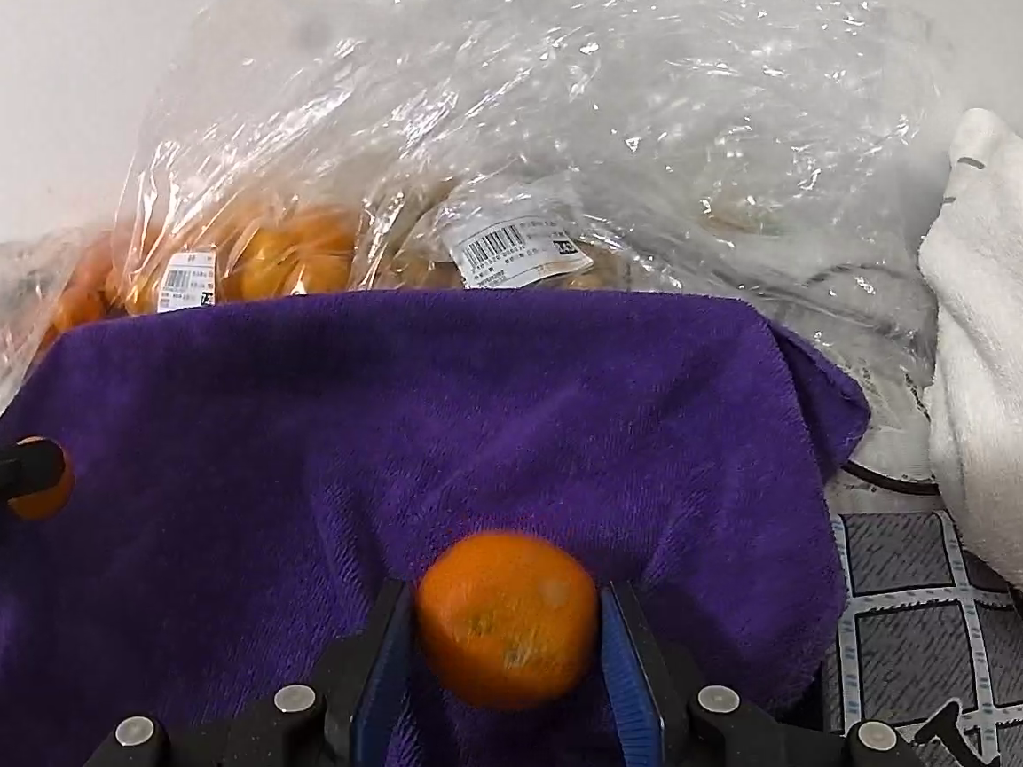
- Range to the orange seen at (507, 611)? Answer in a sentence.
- The distance from the camera to the orange seen at (507, 611) is 10.1 cm.
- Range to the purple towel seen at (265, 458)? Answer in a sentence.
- The distance from the camera to the purple towel seen at (265, 458) is 18.5 cm.
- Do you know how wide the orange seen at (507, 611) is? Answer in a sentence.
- Measured across, the orange seen at (507, 611) comes to 3.6 cm.
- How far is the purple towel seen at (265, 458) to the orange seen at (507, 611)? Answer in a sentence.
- A straight line from the purple towel seen at (265, 458) to the orange seen at (507, 611) would be 12.4 cm long.
